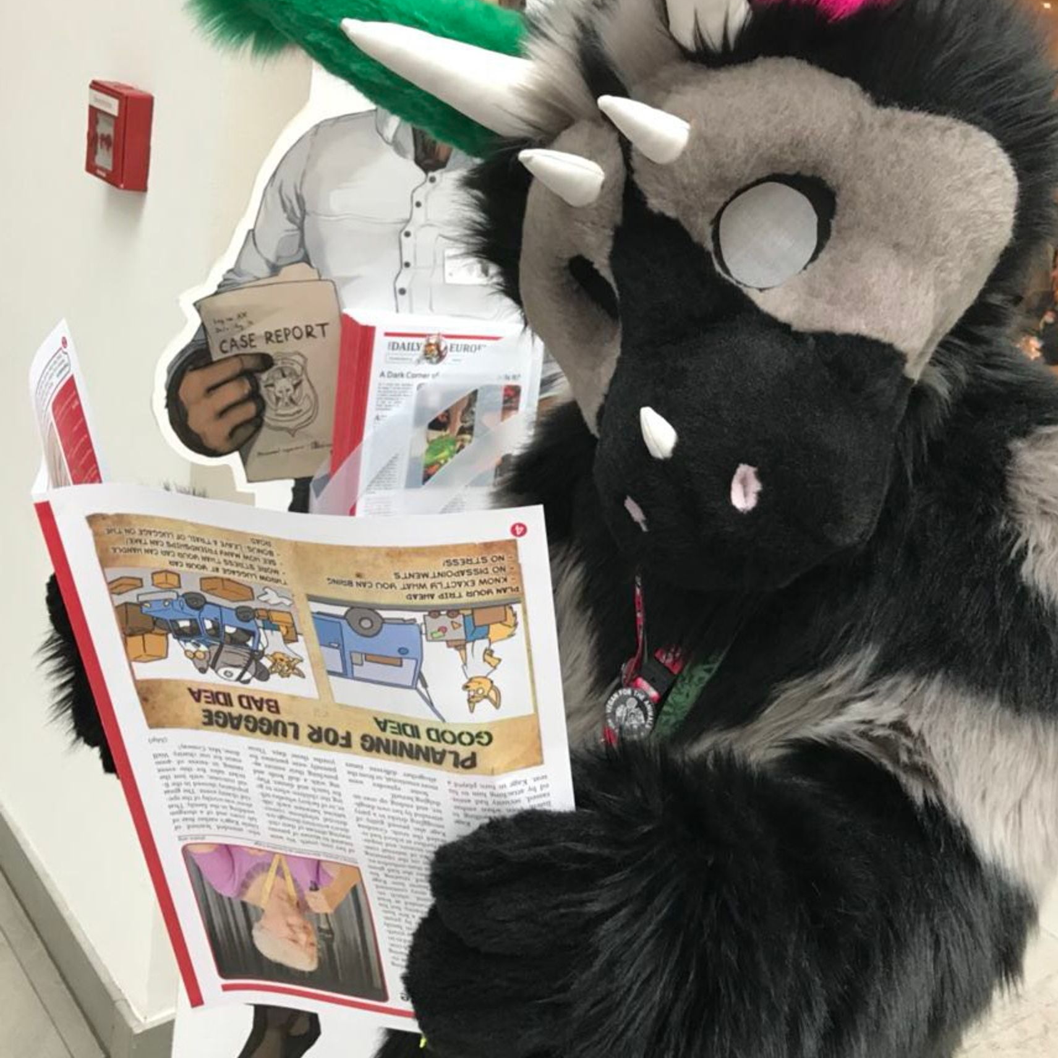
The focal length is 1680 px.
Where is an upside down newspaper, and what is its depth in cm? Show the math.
Location: (310, 718)
Opposite edges: (229, 503), (414, 1026)
Size in pixels = sqrt((414 - 229)^2 + (1026 - 503)^2) = 555 px
True size: about 31.0 cm
Distance from the camera = focal length * true size / size in pixels = 1680 * 31.0 / 555 = 93.8 cm
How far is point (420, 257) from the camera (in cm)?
125.8
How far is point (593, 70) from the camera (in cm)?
94.7
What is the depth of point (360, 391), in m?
1.188
